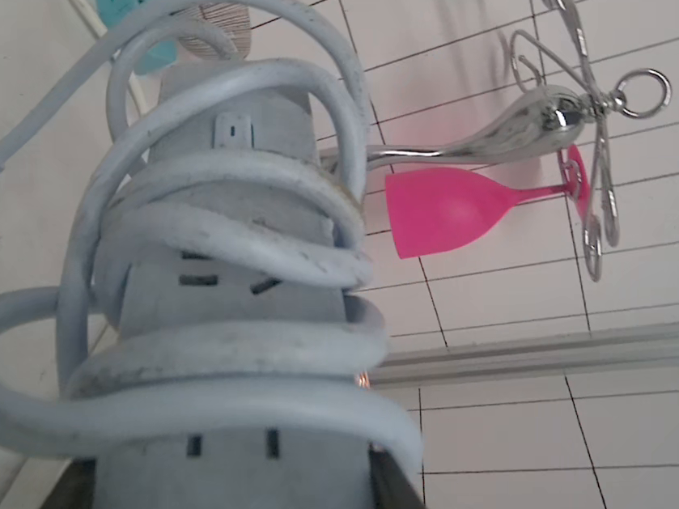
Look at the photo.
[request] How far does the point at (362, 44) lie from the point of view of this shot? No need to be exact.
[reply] Roughly 0.54 m.
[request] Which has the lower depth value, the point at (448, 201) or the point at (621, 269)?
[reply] The point at (448, 201) is closer to the camera.
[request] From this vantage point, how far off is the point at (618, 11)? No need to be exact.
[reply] Depth: 0.52 m.
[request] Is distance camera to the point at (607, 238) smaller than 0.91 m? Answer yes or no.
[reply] yes
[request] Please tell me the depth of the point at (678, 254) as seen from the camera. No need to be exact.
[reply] Roughly 0.66 m.
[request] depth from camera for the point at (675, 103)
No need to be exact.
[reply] Estimated at 0.57 m.
